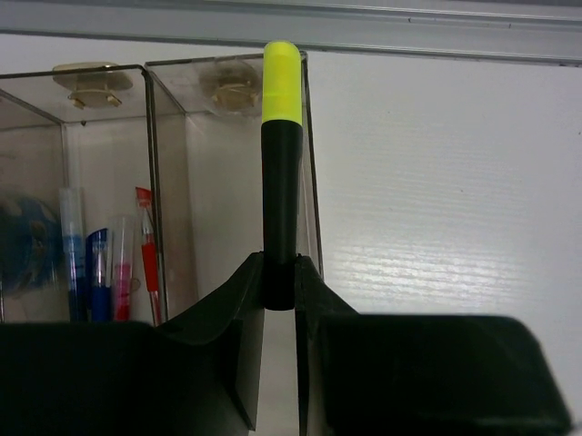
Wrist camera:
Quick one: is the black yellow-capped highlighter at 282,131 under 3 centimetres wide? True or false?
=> True.
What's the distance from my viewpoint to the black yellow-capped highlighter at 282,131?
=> About 13.0 centimetres.
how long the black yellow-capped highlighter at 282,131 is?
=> About 10.2 centimetres.
